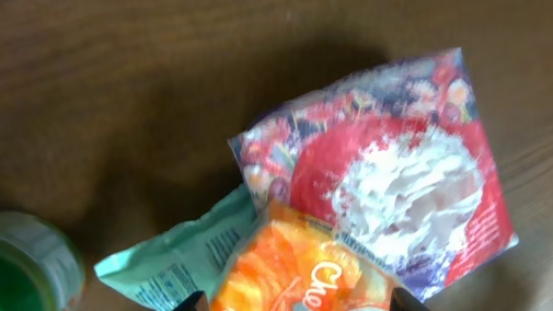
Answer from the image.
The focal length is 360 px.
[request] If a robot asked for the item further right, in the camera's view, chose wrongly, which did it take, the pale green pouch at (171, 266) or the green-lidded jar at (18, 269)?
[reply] The green-lidded jar.
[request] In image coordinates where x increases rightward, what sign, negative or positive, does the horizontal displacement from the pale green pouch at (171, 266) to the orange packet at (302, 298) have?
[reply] Positive.
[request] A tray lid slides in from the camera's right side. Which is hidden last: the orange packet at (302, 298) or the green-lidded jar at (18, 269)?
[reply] The green-lidded jar.
